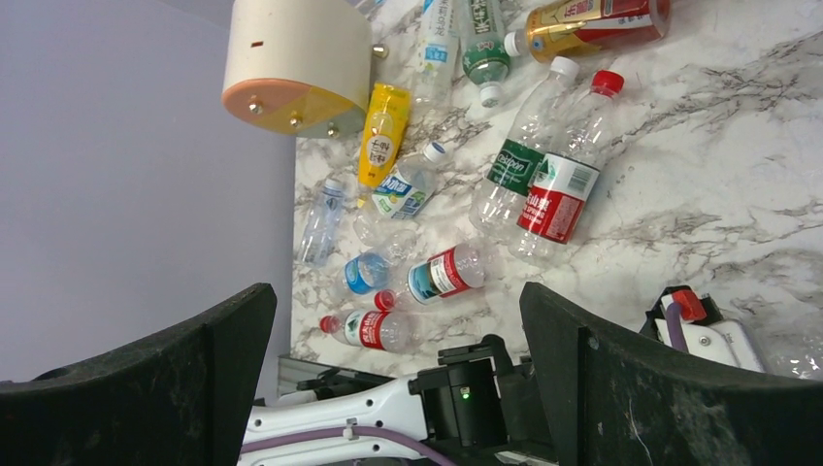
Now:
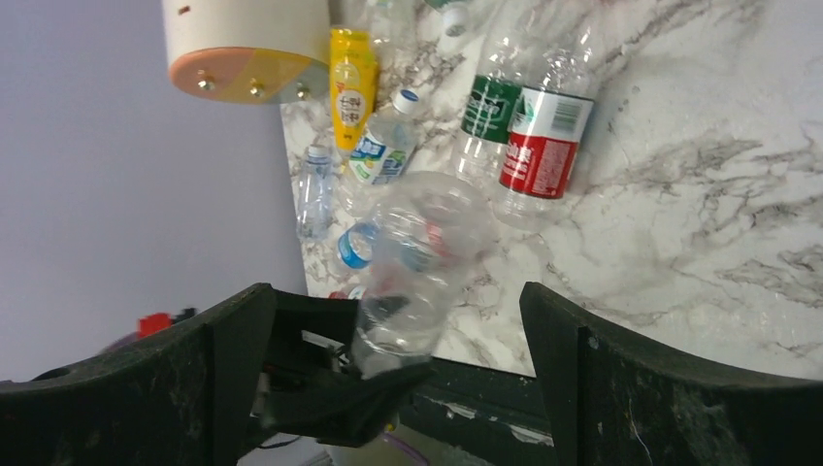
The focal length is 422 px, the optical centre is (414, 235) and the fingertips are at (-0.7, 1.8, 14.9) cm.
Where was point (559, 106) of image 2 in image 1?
[576, 170]
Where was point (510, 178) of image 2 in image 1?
[528, 221]
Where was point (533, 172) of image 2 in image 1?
[548, 219]
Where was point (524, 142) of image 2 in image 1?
[545, 194]
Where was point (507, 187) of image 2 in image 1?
[524, 229]
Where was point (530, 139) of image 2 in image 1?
[550, 192]
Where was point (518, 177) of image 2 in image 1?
[536, 221]
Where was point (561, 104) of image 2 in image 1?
[577, 169]
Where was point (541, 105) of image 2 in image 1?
[561, 168]
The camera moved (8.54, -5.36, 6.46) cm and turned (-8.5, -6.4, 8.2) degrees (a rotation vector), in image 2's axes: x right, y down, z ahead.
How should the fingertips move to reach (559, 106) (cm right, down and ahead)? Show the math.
Match in image 1: (576, 170)
Lens distortion: small
Corrected for the turn = (576, 170) rotated by (8.5, 6.4, -8.2) degrees = (624, 70)
Shift in x = 624 - 559 = 65 px
Pixels from centre = 624 - 414 = 210 px
Depth = (focal length × move right - pixels from centre × move ahead) / shift = (422 × 8.54 - 210 × 6.46) / 65 = (3603.88 - 1356.6) / 65 = 2247.28 / 65 = 34.6 cm
Right of the camera ≈ 11.9 cm
Down from the camera ≈ -10.7 cm
Offset = (right, down, depth) - fingertips = (11.9, -10.7, 34.6) - (-0.7, 1.8, 14.9) = (12.6, -12.5, 19.7) cm
Would closing now pinch that exact spot? no
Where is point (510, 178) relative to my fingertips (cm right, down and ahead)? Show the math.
Match in image 1: (528, 221)
Lens distortion: small
Corrected for the turn = (528, 221) rotated by (8.5, 6.4, -8.2) degrees = (575, 135)
Shift in x = 575 - 510 = 65 px
Pixels from centre = 575 - 414 = 161 px
Depth = (focal length × move right - pixels from centre × move ahead) / shift = (422 × 8.54 - 161 × 6.46) / 65 = (3603.88 - 1040.06) / 65 = 2563.82 / 65 = 39.4 cm
Right of the camera = (x - centre x) × depth / focal length = (510 - 414) × 39.4 / 422 = 9.0 cm
Down from the camera = (y - centre y) × depth / focal length = (178 - 235) × 39.4 / 422 = -5.3 cm
Offset = (right, down, depth) - fingertips = (9.0, -5.3, 39.4) - (-0.7, 1.8, 14.9) = (9.7, -7.1, 24.5) cm
Would closing now pinch that exact spot? no
